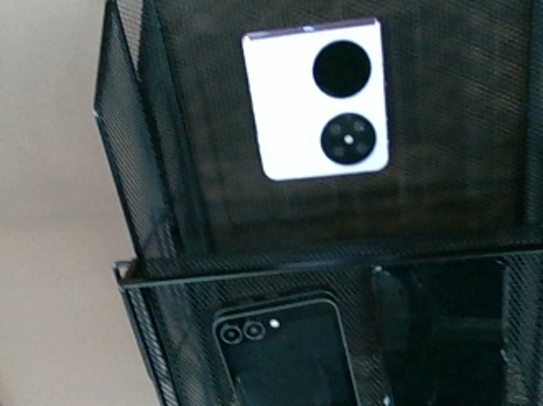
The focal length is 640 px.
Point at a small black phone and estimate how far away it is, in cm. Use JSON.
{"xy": [280, 346], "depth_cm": 36.9}
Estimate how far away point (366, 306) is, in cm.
35.2
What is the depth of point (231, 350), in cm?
37.1
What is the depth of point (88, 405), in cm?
60.6
